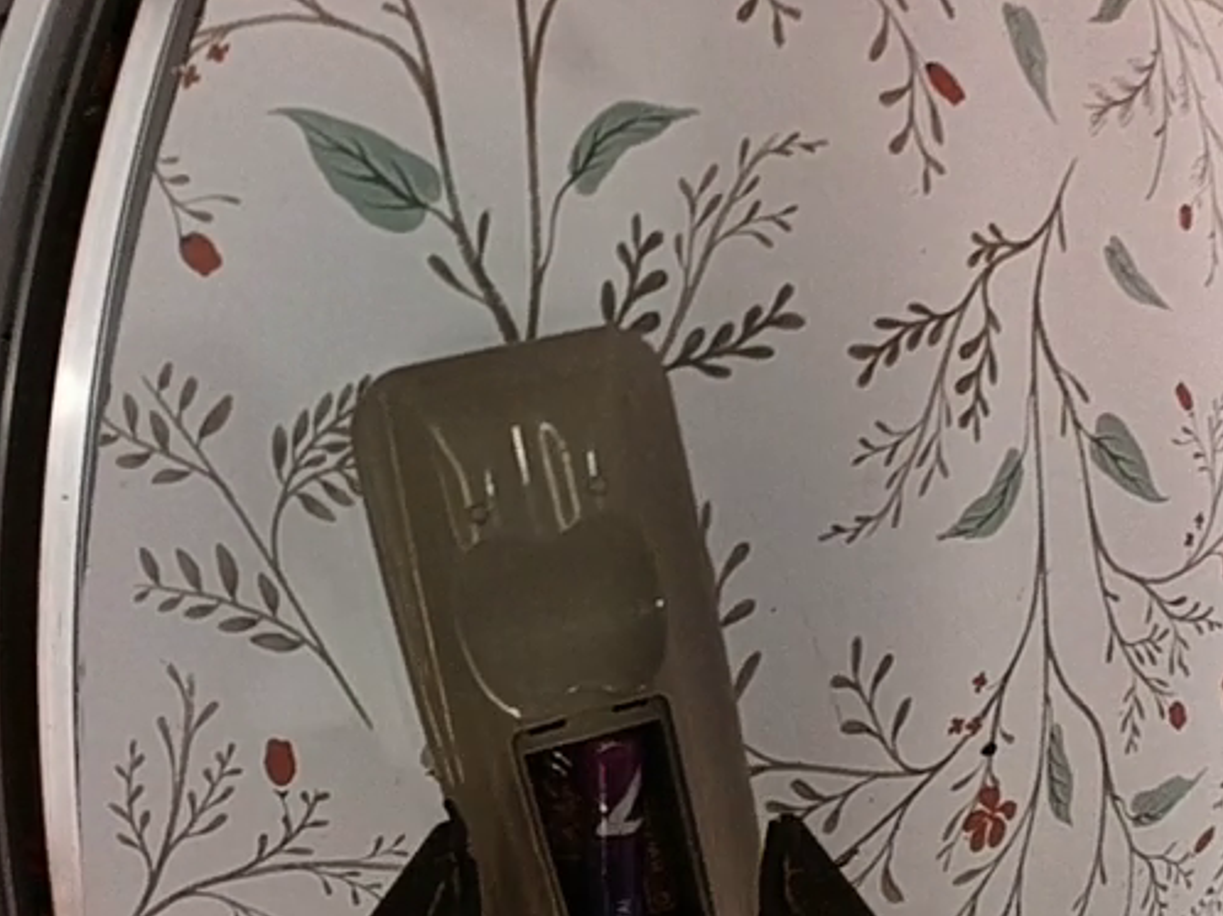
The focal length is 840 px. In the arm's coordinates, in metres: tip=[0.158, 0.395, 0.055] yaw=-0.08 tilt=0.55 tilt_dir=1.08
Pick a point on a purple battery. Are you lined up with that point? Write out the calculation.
Purple battery: pixel (615, 760)
Going straight down, the gripper lands at: (576, 784)
Error right in the image ~ 0.007 m
Error up in the image ~ 0.004 m
Image right, in the arm's axes = (cos(yaw), sin(yaw)) = (cos(-0.08), sin(-0.08)) = (0.997, -0.080)
Image up, in the arm's axes = (-sin(yaw), cos(yaw)) = (0.080, 0.997)
Move = error right * image right + error up * image up = 0.007 * (0.997, -0.080) + 0.004 * (0.080, 0.997) = (0.007, 0.003) m
Target = tip + move = (0.158, 0.395) + (0.007, 0.003) = (0.165, 0.398) m
Length of the move = sqrt(0.007**2 + 0.003**2) = 0.008 m
Lined up (within 0.02 m)? 0.008 < 0.02, so yes
